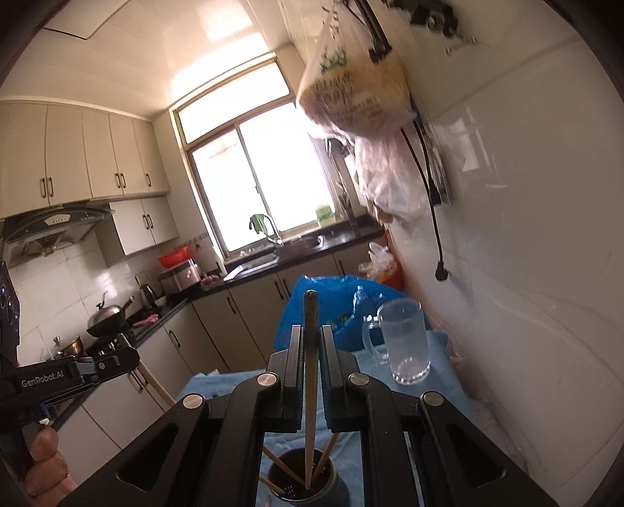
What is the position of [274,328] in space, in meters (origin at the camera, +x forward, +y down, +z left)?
(1.637, 0.411, 0.233)

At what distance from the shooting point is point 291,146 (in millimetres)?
1859

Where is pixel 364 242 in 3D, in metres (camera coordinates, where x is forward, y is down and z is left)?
(1.405, -0.168, -0.341)

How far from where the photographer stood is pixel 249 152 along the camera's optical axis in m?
1.91

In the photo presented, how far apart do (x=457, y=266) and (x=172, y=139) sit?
8.143 feet

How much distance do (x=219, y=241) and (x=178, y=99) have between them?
62.48 inches

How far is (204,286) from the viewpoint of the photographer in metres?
1.77

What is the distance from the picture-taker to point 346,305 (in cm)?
83.0

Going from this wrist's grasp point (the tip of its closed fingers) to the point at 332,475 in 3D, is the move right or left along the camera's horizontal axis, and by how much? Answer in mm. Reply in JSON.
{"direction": "right", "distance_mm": 26}

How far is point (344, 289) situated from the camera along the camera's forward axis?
81.2cm

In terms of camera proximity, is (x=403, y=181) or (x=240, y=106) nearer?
(x=403, y=181)

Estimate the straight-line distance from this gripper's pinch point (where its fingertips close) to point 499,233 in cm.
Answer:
35.3

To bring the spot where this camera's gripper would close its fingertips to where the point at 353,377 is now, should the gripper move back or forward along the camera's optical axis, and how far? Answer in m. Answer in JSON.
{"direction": "back", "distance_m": 0.049}

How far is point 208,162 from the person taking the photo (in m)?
1.98

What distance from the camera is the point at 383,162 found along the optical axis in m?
0.55

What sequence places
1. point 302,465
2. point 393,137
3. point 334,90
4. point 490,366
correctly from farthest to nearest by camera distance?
point 393,137 > point 490,366 > point 334,90 > point 302,465

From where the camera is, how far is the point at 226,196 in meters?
2.06

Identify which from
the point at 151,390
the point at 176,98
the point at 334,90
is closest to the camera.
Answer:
the point at 334,90

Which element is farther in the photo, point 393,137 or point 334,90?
point 393,137

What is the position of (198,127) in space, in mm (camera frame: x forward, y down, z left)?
(1867, -1402, 1067)

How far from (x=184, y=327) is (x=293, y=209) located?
130.2cm

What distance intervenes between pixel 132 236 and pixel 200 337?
952mm

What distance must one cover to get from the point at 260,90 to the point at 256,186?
961mm

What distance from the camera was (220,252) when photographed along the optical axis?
82.94 inches

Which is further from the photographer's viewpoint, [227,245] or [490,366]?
[227,245]

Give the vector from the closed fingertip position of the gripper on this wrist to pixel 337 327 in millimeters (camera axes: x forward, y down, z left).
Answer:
(719, 169, -109)

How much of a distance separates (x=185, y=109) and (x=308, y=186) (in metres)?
1.57
